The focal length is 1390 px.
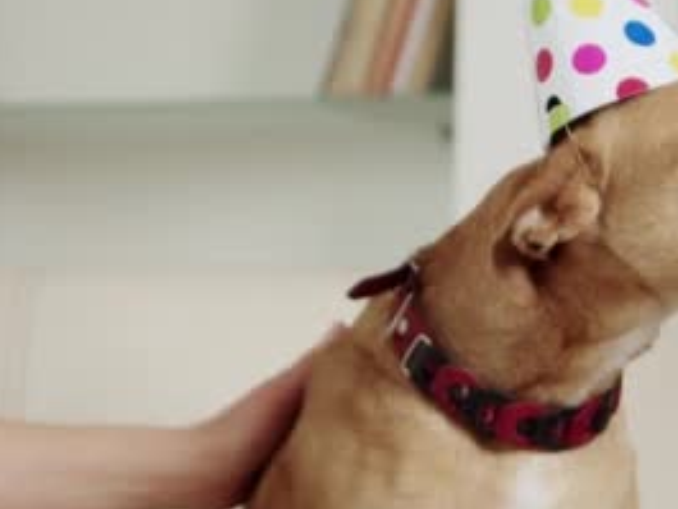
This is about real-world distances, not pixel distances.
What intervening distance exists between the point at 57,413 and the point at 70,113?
60cm

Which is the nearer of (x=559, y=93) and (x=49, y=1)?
(x=559, y=93)

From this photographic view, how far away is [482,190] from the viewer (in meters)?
1.54

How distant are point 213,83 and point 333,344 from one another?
40.0 inches

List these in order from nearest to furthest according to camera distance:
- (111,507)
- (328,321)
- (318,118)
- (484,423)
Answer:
1. (484,423)
2. (111,507)
3. (328,321)
4. (318,118)

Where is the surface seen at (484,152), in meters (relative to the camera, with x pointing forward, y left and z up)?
(1.54, -0.16, 0.11)

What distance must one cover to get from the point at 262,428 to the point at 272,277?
1.37ft

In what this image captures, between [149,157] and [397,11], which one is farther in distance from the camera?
[149,157]

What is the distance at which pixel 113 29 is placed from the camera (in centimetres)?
200

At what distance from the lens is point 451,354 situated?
2.85ft

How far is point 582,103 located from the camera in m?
0.86

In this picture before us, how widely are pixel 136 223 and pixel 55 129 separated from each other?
18 cm

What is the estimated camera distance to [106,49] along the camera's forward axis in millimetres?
2007

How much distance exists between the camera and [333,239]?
6.15ft

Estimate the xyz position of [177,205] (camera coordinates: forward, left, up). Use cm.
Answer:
(199, 23, 7)

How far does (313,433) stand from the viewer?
2.96 ft

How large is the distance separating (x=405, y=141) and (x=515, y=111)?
31cm

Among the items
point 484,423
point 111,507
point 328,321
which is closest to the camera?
point 484,423

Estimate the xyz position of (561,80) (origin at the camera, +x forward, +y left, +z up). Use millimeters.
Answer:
(870, -140, 109)

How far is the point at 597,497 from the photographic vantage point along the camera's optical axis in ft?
2.85

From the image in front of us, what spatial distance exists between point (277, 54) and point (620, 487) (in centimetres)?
112

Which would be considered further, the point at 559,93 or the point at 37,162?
the point at 37,162

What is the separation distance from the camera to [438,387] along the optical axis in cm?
85
